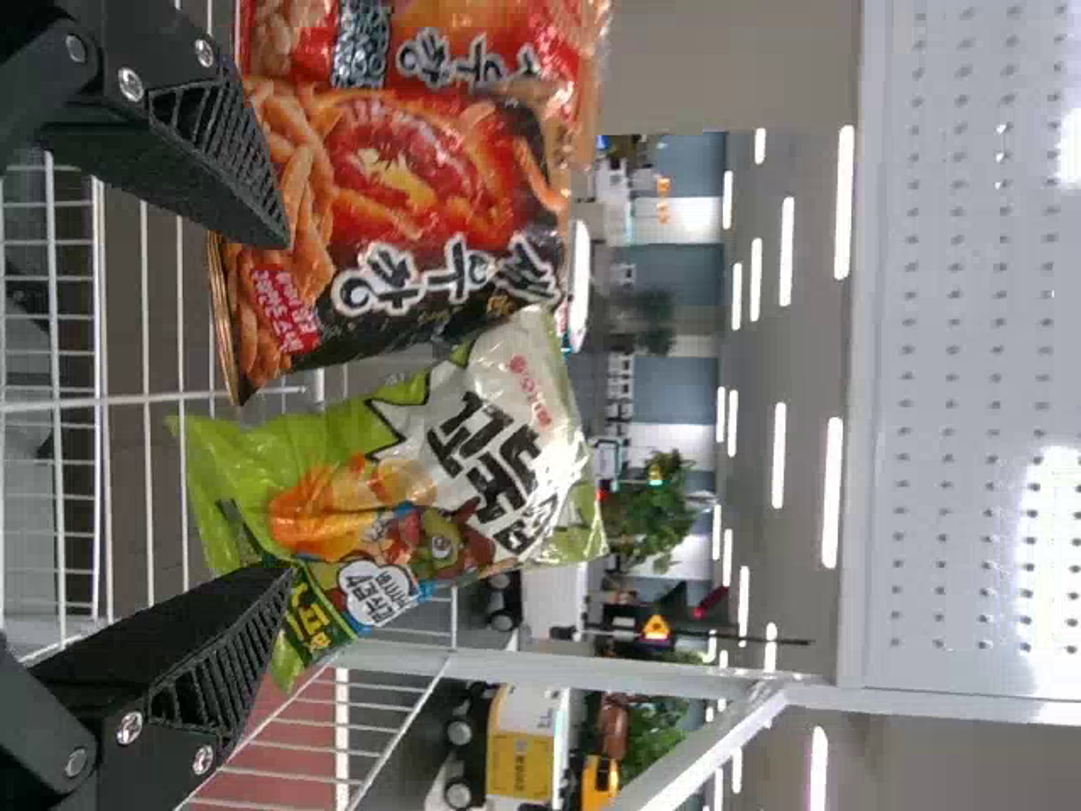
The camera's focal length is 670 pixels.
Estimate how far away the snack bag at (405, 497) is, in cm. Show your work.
True span ≈ 21.4 cm
Endpoints: (208, 561), (582, 440)
Apparent span = sqrt((582 - 208)^2 + (561 - 440)^2) = 393 px
Depth = focal length * true span / apparent span = 670 * 21.4 / 393 = 36.5 cm
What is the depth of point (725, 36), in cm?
154.5
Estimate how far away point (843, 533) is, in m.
0.398
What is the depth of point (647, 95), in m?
1.868
